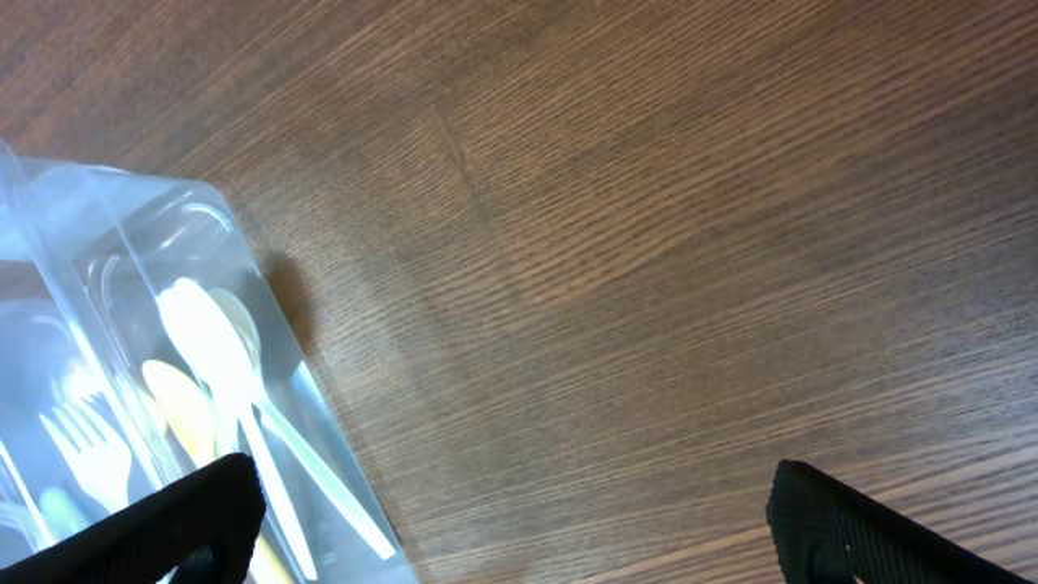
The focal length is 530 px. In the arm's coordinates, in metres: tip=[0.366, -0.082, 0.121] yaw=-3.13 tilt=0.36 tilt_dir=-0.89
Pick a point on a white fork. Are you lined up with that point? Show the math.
White fork: at (94, 453)
Where the gripper would land: (588, 328)
Gap right in the picture ≈ -0.292 m
Gap up in the picture ≈ -0.094 m
Picture right, in the arm's axes = (cos(yaw), sin(yaw)) = (cos(-3.13), sin(-3.13)) = (-1.000, -0.012)
Picture up, in the arm's axes = (-sin(yaw), cos(yaw)) = (0.012, -1.000)
Move = gap right * picture right + gap up * picture up = -0.292 * (-1.000, -0.012) + (-0.094) * (0.012, -1.000) = (0.291, 0.098) m
New position = tip + move = (0.366, -0.082) + (0.291, 0.098) = (0.657, 0.016) m
Distance to move = sqrt(0.291^2 + 0.098^2) = 0.307 m
Lined up (within 0.02 m)? 0.307 >= 0.02, so no
